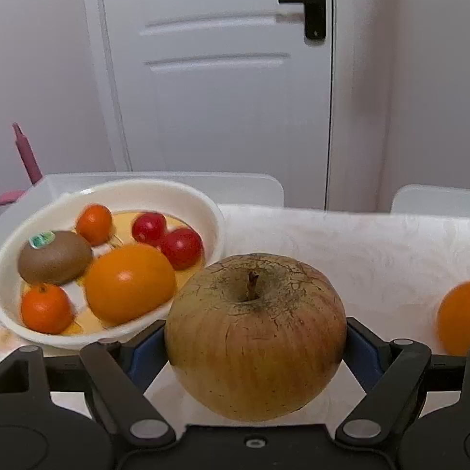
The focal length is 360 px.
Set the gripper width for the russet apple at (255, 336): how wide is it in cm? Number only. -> 6.6
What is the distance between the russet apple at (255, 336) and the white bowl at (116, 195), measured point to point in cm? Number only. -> 27.9
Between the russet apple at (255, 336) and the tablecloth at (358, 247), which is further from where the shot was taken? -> tablecloth
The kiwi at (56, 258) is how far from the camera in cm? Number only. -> 24.8
